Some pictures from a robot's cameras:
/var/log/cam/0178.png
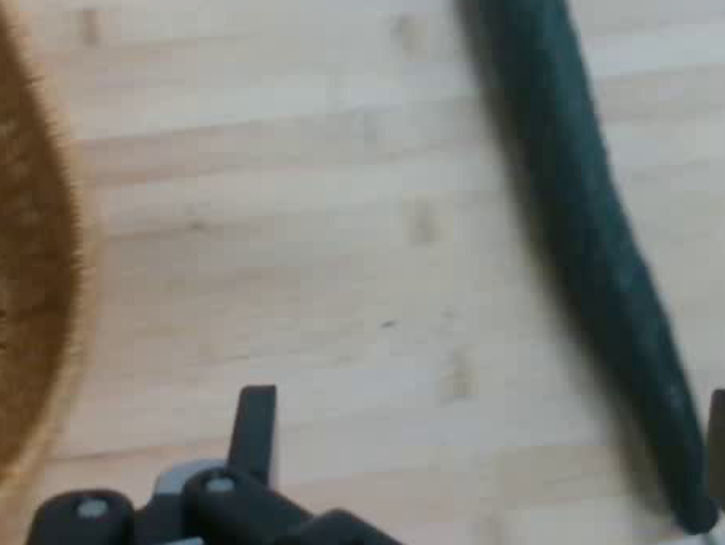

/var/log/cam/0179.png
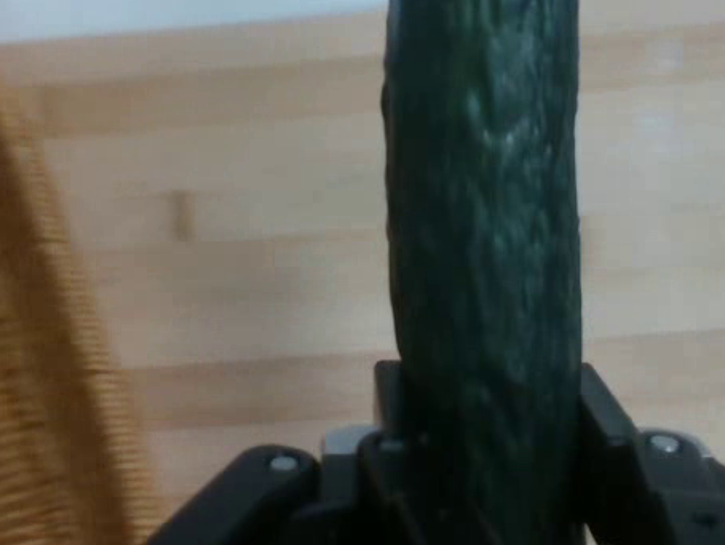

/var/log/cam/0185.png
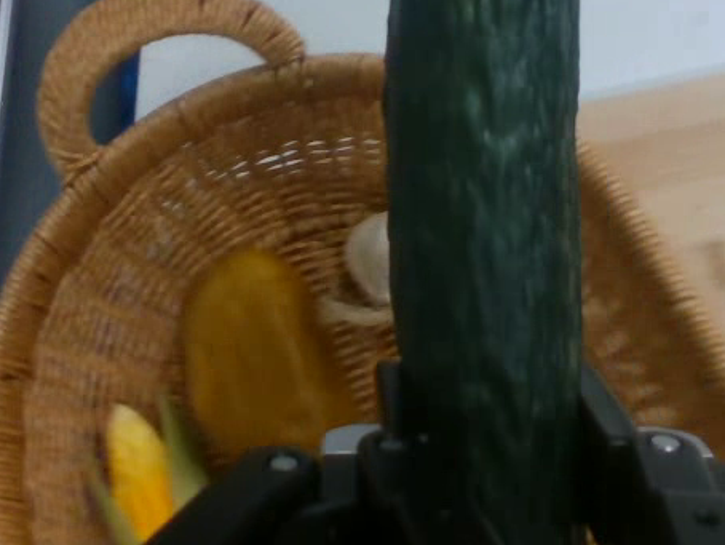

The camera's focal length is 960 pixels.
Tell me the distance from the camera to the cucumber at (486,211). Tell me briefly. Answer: Maybe 145 mm.
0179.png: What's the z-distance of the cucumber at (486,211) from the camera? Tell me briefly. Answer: Maybe 144 mm.
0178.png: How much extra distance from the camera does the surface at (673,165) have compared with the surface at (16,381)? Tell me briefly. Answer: 72 mm more distance.
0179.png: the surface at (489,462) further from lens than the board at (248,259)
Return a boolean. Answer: false
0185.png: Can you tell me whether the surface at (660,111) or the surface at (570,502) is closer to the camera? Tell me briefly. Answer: The surface at (570,502).
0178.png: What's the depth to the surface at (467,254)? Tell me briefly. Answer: Around 445 mm.
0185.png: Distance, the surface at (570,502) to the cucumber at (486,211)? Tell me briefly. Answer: Roughly 48 mm.
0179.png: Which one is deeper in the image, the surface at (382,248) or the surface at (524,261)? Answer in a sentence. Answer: I think the surface at (382,248).
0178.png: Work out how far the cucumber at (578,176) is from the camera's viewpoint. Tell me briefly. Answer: Looks like 422 mm.
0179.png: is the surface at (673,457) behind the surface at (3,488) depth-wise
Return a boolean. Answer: false
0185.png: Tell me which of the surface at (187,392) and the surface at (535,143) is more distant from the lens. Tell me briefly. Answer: The surface at (187,392), by depth.
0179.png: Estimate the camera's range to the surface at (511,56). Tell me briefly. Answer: About 144 mm.
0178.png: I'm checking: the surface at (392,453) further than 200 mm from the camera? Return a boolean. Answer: true
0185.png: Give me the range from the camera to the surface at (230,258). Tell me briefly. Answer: Estimated at 389 mm.
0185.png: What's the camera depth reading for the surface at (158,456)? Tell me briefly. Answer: 384 mm.
